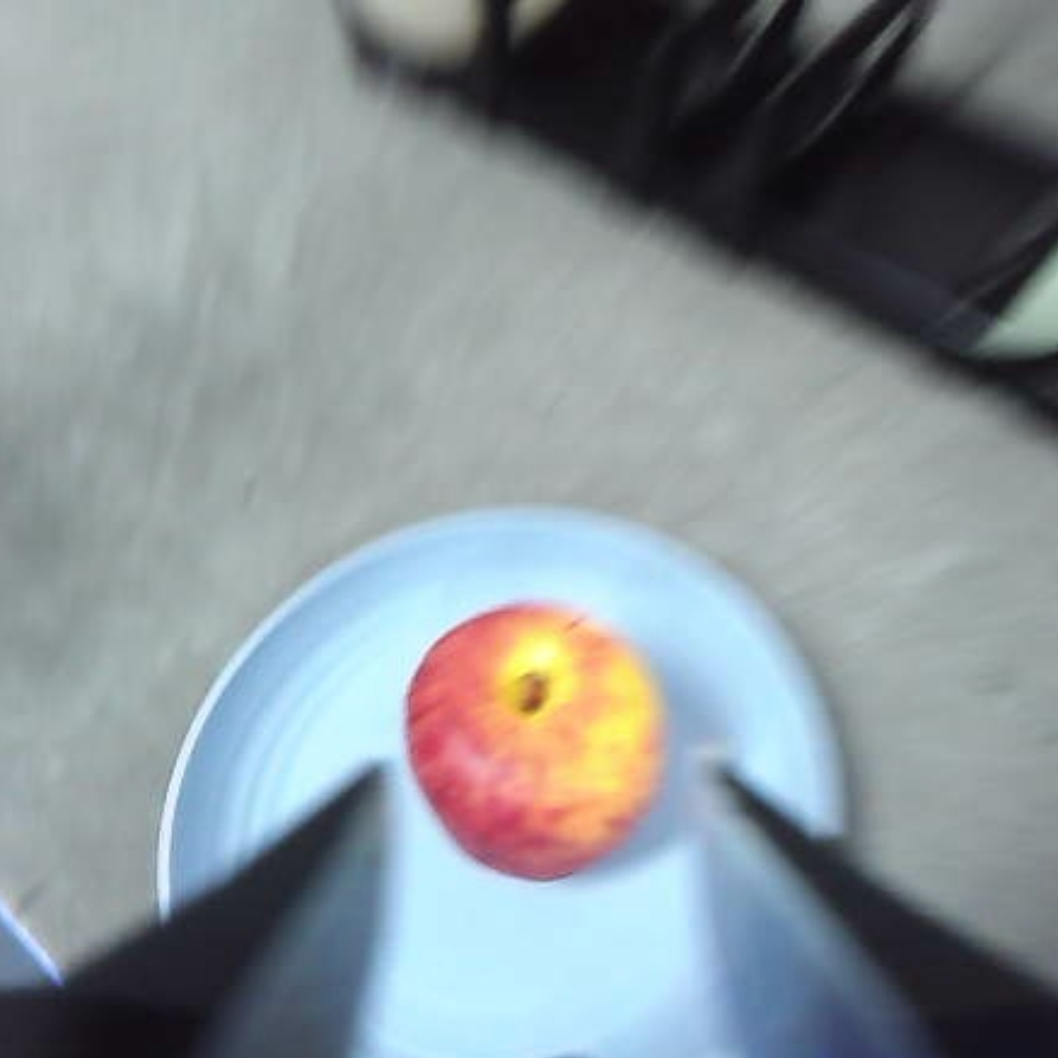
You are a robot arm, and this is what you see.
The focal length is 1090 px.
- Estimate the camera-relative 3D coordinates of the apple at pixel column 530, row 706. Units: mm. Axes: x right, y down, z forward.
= (-6, 34, 288)
